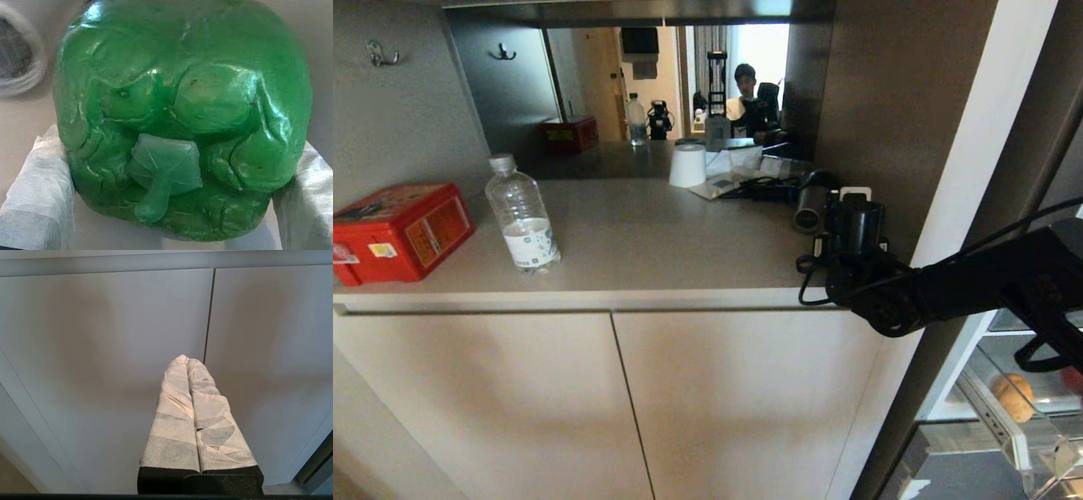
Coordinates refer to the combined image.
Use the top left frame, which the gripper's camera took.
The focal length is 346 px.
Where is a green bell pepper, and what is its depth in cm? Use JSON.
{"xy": [182, 110], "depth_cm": 7.9}
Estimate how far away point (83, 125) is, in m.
0.088
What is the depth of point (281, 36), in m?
0.081
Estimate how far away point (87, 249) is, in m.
0.132
